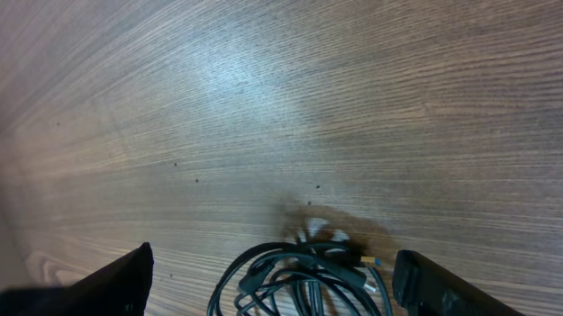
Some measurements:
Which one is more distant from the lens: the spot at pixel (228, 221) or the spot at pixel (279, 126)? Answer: the spot at pixel (228, 221)
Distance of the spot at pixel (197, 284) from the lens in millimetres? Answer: 393 mm
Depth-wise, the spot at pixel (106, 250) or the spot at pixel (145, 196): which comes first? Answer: the spot at pixel (145, 196)
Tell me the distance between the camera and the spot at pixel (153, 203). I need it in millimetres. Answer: 390 mm
